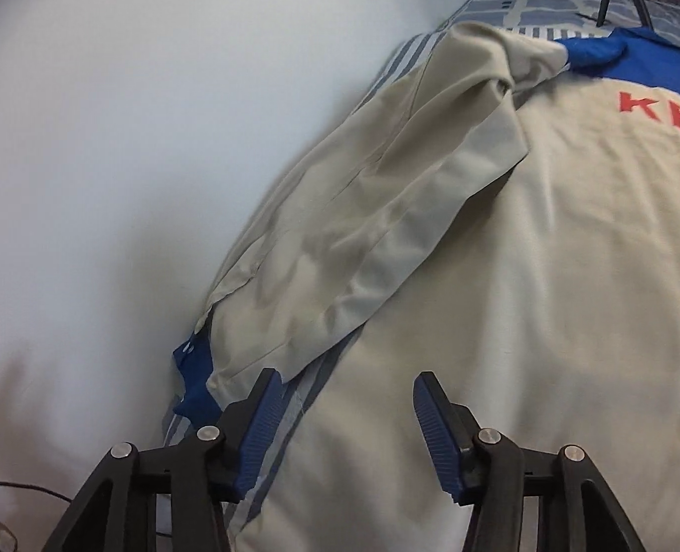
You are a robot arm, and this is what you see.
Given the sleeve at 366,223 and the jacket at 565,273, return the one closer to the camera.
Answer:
jacket
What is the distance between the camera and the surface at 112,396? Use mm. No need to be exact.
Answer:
242
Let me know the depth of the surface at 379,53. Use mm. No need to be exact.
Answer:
439
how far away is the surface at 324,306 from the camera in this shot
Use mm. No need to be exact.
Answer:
250
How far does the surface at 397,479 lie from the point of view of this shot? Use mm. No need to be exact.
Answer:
159
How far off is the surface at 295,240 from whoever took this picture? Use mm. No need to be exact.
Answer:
315
